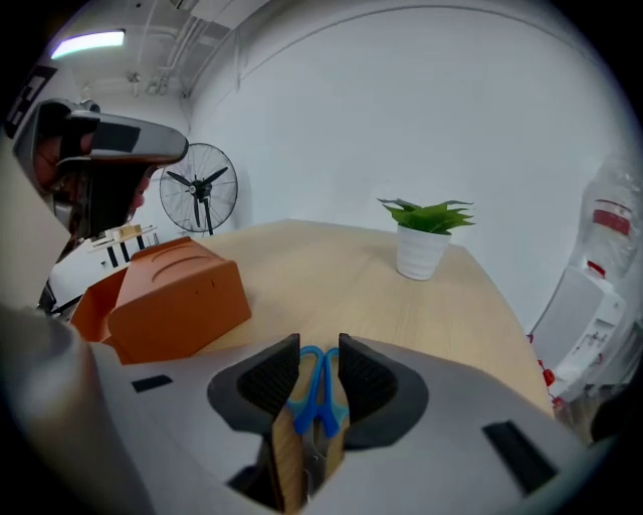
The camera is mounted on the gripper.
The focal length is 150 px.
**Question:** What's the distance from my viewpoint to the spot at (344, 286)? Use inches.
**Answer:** 10.1 in

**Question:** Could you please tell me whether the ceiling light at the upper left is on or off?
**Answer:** Switched on

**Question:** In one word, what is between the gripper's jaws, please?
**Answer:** Scissors

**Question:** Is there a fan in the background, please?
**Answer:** Yes, there is a black fan in the background on the left.

